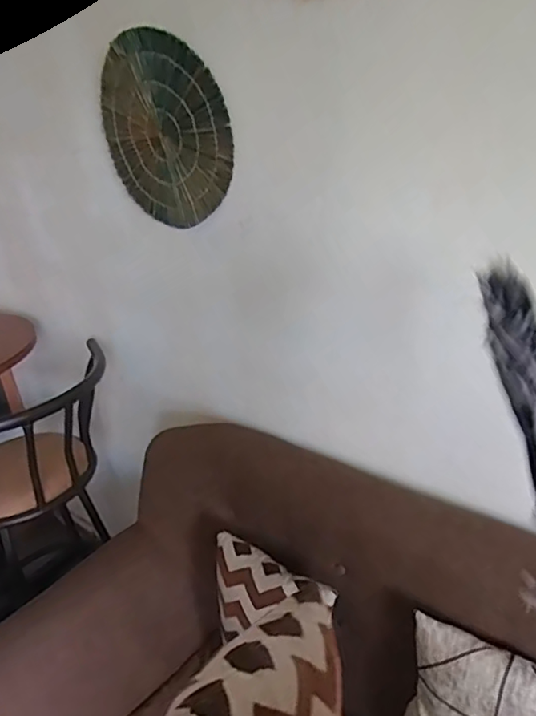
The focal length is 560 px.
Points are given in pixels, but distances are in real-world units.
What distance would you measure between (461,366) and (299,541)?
51.4cm

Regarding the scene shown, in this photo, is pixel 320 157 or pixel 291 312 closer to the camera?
pixel 320 157

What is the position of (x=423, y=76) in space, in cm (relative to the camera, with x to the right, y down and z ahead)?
(21.5, -38.9, 77.4)

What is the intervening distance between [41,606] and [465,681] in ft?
2.770

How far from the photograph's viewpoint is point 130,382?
1.547 meters

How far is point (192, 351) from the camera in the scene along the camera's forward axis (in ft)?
4.349

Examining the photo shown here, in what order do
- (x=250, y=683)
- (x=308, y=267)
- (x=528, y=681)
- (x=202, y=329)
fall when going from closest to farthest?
(x=250, y=683)
(x=528, y=681)
(x=308, y=267)
(x=202, y=329)

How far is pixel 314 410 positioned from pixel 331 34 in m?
0.655

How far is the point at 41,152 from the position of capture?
137.8 centimetres

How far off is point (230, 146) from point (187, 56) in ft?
0.544

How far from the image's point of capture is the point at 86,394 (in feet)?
4.617

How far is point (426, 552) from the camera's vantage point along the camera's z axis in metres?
0.959

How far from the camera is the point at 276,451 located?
4.031ft

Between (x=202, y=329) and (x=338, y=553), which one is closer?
(x=338, y=553)

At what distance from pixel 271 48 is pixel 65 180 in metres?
0.703

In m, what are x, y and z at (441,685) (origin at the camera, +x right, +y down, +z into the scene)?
(0.271, 0.512, 0.875)

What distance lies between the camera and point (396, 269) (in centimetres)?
91.2

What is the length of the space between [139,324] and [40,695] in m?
0.827

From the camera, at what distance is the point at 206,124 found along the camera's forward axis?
1.038 m

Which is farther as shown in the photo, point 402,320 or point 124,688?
point 124,688

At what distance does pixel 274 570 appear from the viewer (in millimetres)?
1088

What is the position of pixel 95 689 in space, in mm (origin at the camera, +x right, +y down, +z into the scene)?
(-356, 686, 1158)

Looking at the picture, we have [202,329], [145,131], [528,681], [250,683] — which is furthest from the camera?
[202,329]
